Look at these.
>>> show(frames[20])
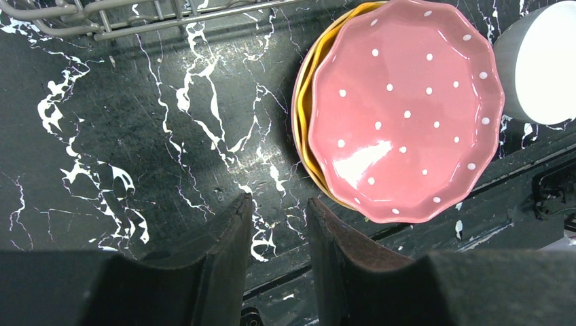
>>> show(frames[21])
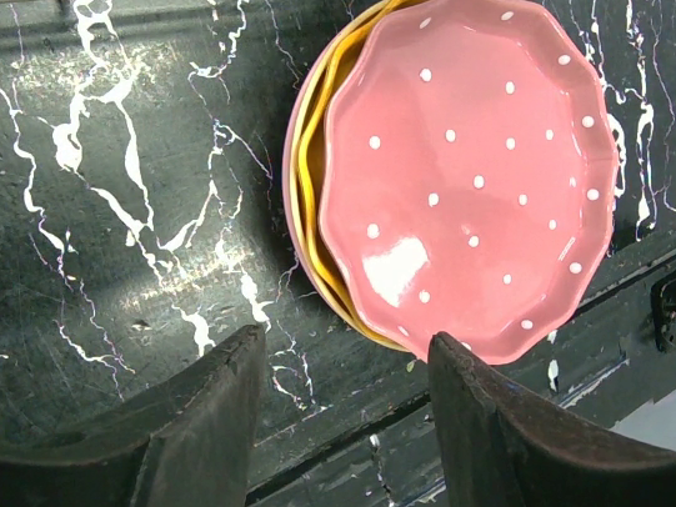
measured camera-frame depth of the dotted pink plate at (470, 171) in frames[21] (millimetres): 294
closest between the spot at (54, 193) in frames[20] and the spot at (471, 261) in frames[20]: spot at (471, 261) in frames[20]
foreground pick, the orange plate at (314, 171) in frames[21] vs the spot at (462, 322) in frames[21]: orange plate at (314, 171) in frames[21]
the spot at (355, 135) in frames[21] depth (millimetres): 262
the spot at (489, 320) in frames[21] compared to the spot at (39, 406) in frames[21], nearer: spot at (39, 406) in frames[21]
